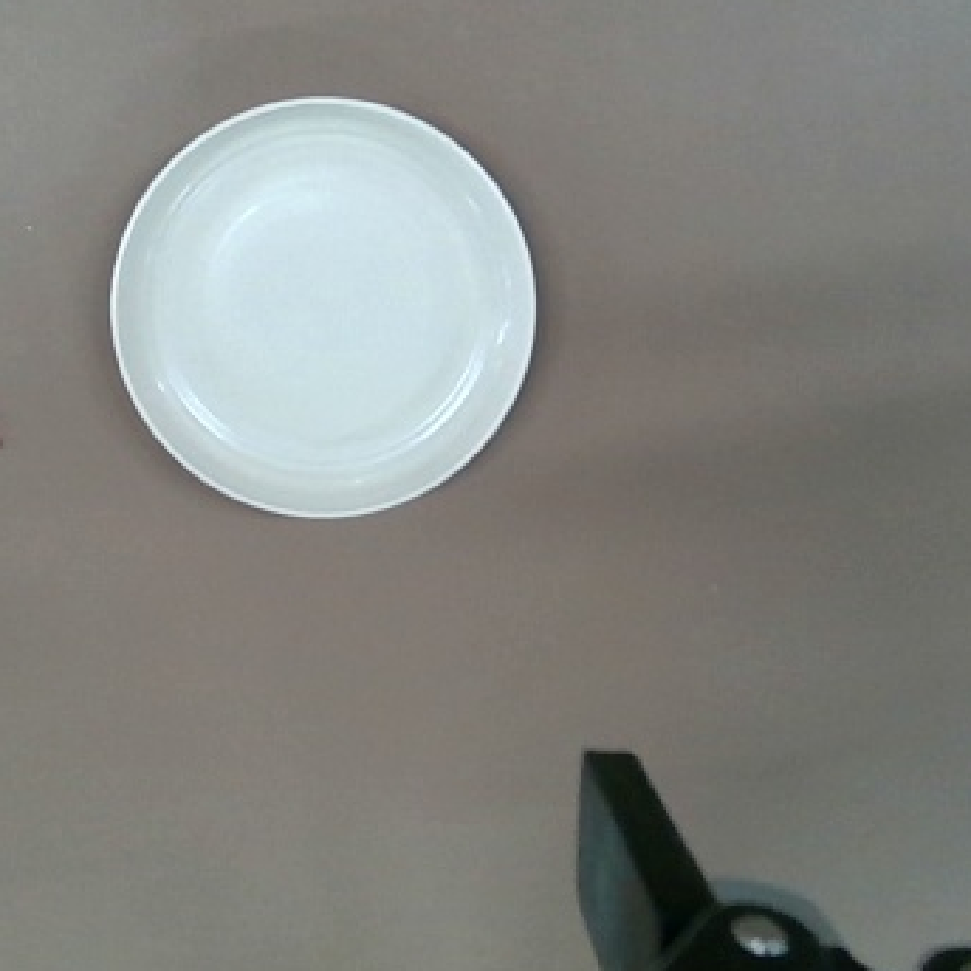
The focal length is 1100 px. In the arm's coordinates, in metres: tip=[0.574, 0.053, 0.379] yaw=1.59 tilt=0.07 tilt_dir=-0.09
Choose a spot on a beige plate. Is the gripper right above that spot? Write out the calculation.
Beige plate: pixel (323, 306)
Spot straight below the gripper: (316, 354)
Error right in the picture ≈ 0.003 m
Error up in the picture ≈ 0.024 m
Picture right, in the arm's axes = (cos(yaw), sin(yaw)) = (cos(1.59), sin(1.59)) = (-0.019, 1.000)
Picture up, in the arm's axes = (-sin(yaw), cos(yaw)) = (-1.000, -0.019)
Move = error right × picture right + error up × picture up = 0.003 × (-0.019, 1.000) + 0.024 × (-1.000, -0.019) = (-0.024, 0.003) m
New position = tip + move = (0.574, 0.053) + (-0.024, 0.003) = (0.550, 0.056) m
Length of the move = √((-0.024)² + 0.003²) = 0.024 m
Lined up (within 0.02 m)? 0.024 ≥ 0.02, so no
